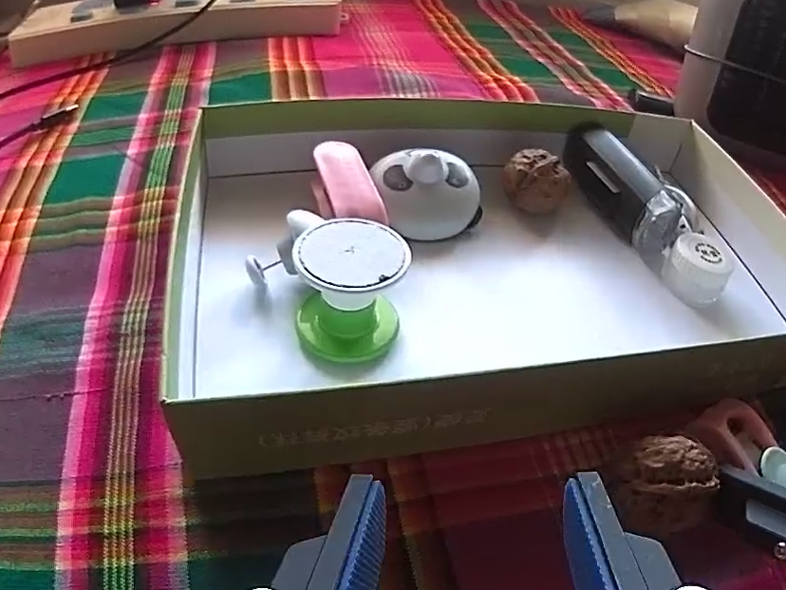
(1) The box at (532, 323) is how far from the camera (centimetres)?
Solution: The depth of the box at (532, 323) is 20.5 cm.
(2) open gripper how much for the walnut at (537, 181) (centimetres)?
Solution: Width-wise, the walnut at (537, 181) comes in at 2.9 cm.
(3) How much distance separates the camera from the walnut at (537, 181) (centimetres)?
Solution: The estimated depth of the walnut at (537, 181) from the camera is 23.3 cm.
